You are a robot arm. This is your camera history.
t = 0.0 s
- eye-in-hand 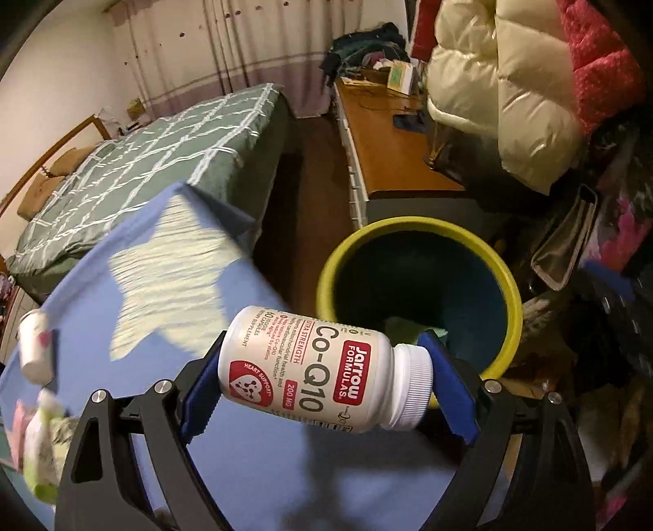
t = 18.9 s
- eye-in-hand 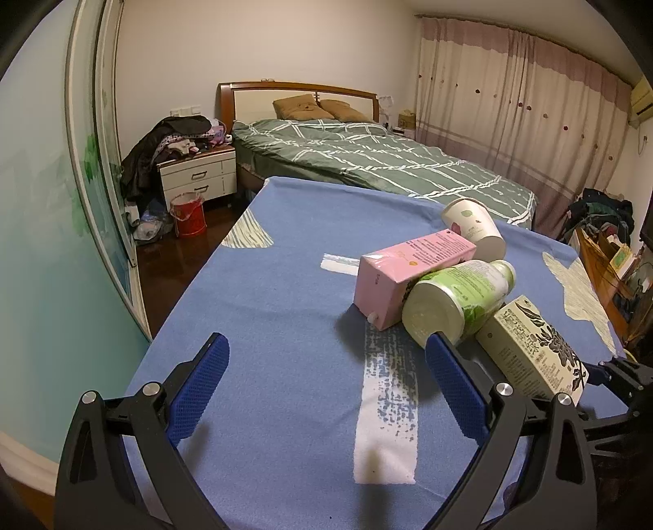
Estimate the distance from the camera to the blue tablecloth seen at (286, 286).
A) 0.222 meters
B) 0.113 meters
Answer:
A
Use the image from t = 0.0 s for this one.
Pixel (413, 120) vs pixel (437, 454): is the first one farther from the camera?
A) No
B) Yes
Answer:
B
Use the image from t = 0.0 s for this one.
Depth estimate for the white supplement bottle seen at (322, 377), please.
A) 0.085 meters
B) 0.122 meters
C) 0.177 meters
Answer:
A
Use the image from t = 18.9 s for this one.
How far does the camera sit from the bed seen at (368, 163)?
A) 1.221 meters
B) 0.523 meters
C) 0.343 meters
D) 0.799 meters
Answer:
A
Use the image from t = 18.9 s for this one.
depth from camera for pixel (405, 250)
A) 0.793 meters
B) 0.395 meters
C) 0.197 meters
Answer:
C
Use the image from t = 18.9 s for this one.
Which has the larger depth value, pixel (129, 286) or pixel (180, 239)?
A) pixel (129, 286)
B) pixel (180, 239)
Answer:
B
